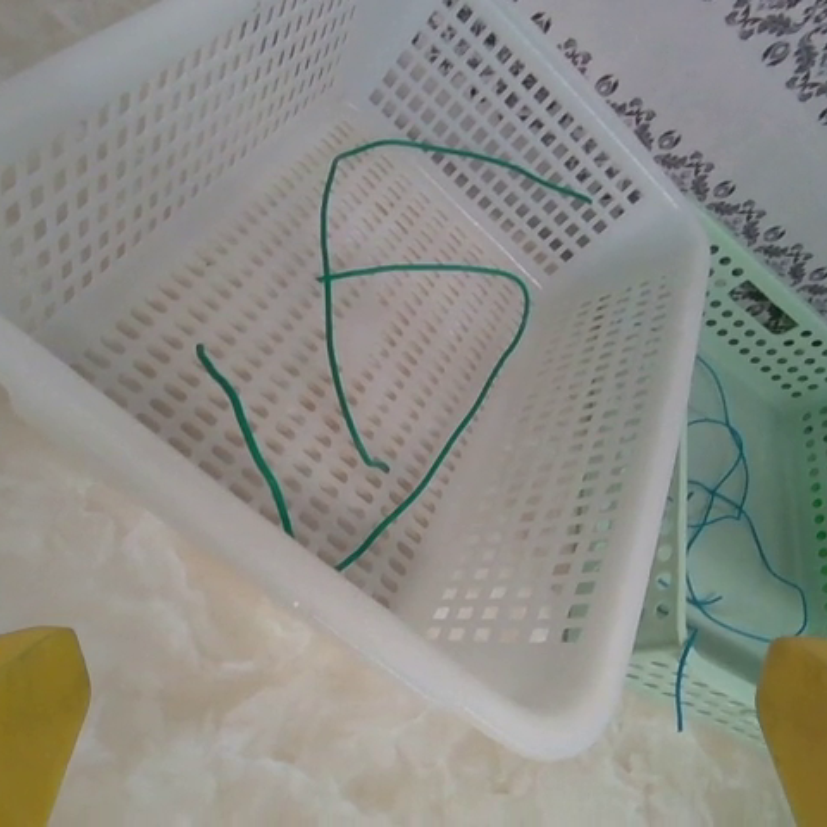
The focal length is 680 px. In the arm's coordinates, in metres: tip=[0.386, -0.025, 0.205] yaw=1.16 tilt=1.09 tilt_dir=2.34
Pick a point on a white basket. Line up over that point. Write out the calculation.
White basket: at (105, 216)
Going straight down, the gripper lands at: (96, 737)
Gap right in the image ~ -0.047 m
Gap up in the image ~ 0.174 m
Image right, in the arm's axes = (cos(yaw), sin(yaw)) = (cos(1.16), sin(1.16)) = (0.399, 0.917)
Image up, in the arm's axes = (-sin(yaw), cos(yaw)) = (-0.917, 0.399)
Move = gap right * image right + gap up * image up = -0.047 * (0.399, 0.917) + 0.174 * (-0.917, 0.399) = (-0.178, 0.026) m
Goal = tip + move = (0.386, -0.025) + (-0.178, 0.026) = (0.208, 0.001) m
Distance to move = sqrt((-0.178)**2 + 0.026**2) = 0.180 m
Lined up to begin with (within 0.02 m)? 0.180 >= 0.02, so no
